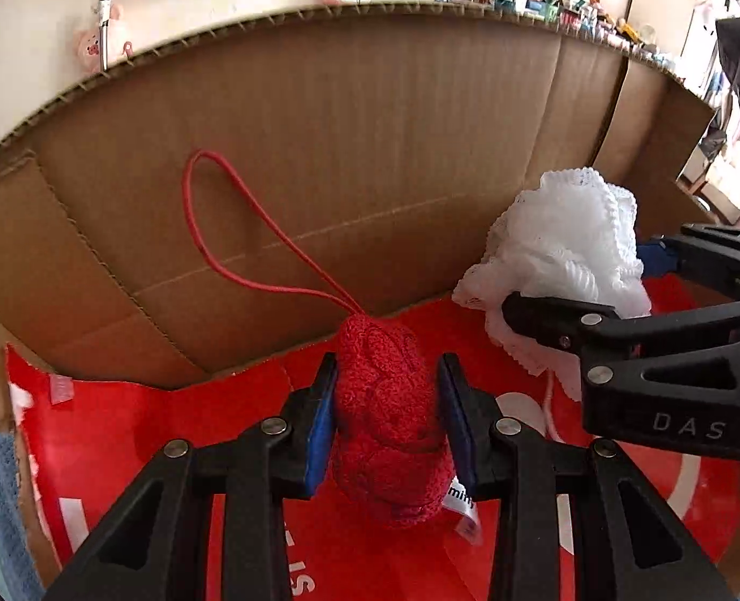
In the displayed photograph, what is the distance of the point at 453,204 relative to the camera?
0.389ft

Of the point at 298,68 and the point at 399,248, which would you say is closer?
the point at 298,68

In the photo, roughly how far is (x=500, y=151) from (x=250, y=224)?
0.090m

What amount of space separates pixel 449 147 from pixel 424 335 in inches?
3.59

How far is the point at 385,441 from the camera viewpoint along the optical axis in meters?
0.093

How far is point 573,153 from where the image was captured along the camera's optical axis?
12.1 centimetres

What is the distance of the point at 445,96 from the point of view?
0.262ft

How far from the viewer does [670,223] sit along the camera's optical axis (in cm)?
14.8

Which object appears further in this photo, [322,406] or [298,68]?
[322,406]

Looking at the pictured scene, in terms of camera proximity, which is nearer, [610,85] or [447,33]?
[447,33]

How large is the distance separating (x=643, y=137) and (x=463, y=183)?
0.142m

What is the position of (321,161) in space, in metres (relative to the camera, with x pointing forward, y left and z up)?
(0.083, 0.013, 0.037)

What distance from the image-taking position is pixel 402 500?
0.283 feet

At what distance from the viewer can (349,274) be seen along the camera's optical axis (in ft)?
0.418

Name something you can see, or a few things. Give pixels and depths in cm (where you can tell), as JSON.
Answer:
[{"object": "cardboard box", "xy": [338, 151], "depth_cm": 8.3}, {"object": "white tag", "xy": [464, 514], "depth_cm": 10.7}, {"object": "red bath pouf", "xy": [386, 430], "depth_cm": 9.3}, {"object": "white mesh pouf", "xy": [569, 248]}]

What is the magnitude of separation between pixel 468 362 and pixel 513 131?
10.3cm

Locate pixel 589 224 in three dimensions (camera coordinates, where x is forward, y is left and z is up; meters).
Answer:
(0.102, -0.082, 0.027)

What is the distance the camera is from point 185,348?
120 millimetres
